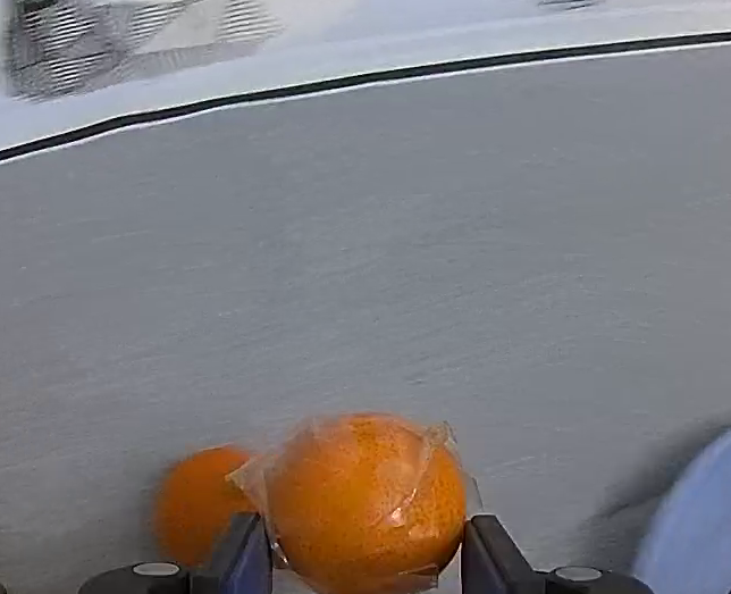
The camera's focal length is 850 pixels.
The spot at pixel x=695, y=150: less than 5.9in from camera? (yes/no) No.
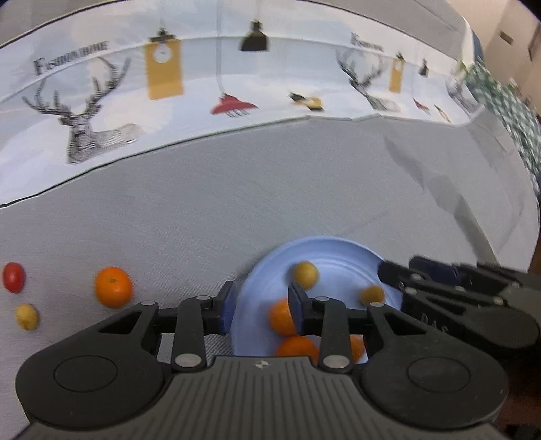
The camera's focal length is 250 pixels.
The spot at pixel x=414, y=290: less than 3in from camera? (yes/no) No.
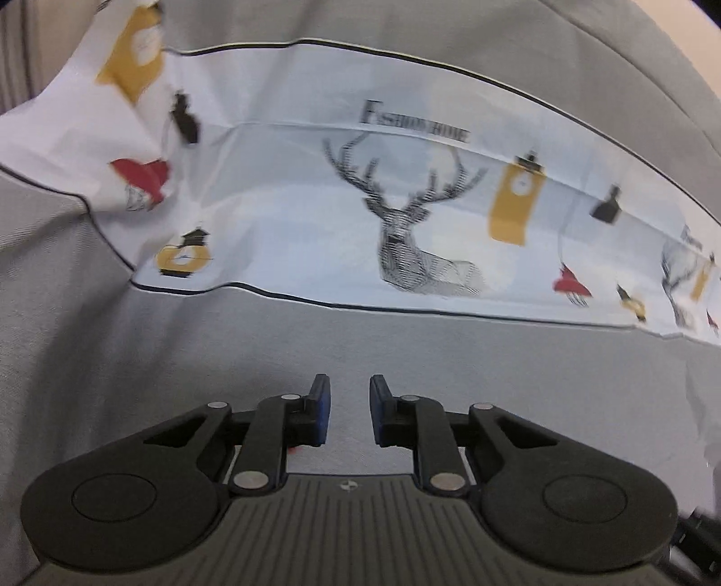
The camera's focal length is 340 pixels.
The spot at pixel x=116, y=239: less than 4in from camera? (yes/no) No.
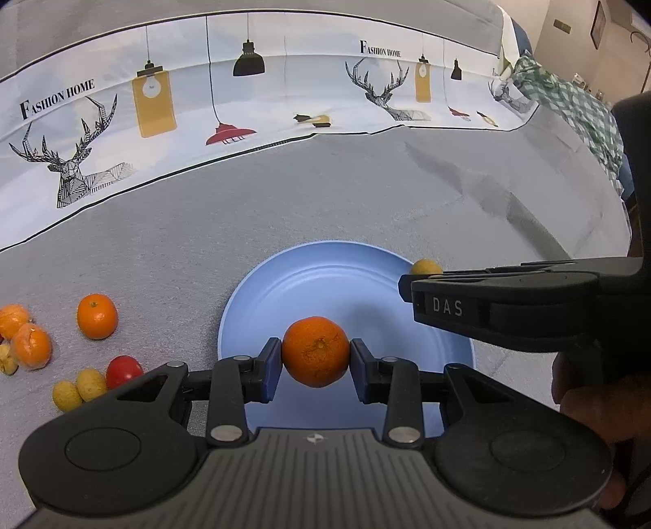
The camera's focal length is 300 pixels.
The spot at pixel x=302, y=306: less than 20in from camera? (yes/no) Yes.
